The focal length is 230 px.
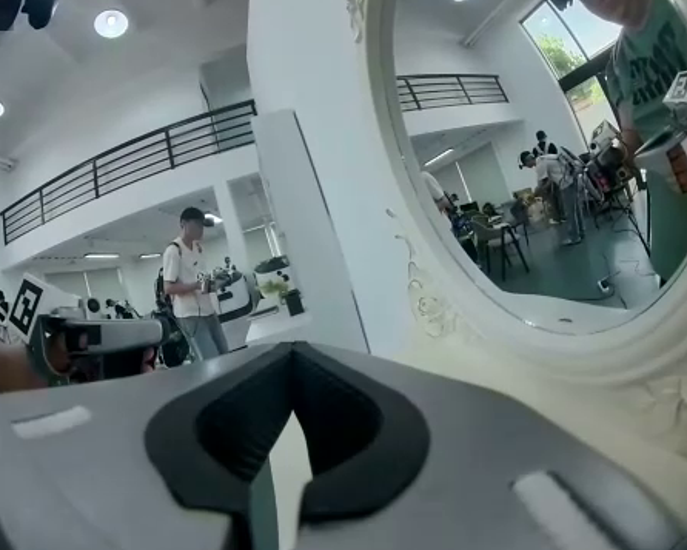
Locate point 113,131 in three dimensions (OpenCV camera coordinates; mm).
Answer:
(-3753, -2232, 2204)

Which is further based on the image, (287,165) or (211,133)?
(211,133)

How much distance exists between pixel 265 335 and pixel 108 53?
17.263 feet

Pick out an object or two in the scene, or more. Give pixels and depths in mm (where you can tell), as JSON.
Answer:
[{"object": "balcony railing", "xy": [134, 167], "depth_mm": 2442}, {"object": "standing person", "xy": [193, 271]}]

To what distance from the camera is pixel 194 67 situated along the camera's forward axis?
7.959ft

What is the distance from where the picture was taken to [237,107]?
108.85 inches

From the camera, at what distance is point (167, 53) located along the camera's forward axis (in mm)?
2097

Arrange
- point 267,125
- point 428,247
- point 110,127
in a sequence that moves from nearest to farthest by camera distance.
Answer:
1. point 428,247
2. point 267,125
3. point 110,127

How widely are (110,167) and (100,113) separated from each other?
3.804ft

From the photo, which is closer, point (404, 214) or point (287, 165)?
point (404, 214)

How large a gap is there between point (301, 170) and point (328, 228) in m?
0.337

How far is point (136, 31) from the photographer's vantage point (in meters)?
1.564

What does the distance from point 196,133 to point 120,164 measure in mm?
1394

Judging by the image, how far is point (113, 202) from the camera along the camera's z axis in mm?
2402

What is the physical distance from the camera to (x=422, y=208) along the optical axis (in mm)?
435

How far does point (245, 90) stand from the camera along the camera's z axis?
9.473ft

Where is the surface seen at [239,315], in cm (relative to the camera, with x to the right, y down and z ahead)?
(-105.7, 44.7, 229.4)

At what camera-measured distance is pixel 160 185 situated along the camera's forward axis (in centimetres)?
258.0
